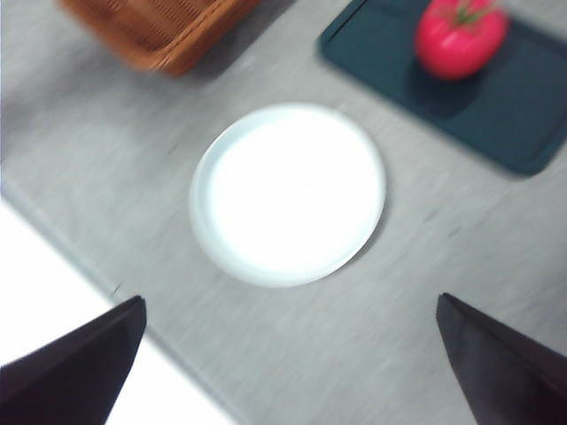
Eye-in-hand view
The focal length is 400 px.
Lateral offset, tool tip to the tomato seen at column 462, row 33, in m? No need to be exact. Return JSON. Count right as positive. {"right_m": 0.15}
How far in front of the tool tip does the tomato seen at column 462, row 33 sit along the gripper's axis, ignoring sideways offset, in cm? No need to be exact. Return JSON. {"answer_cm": 29}
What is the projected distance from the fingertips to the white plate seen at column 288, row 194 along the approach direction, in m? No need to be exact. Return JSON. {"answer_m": 0.27}
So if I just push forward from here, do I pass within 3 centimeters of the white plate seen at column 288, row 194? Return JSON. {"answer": false}
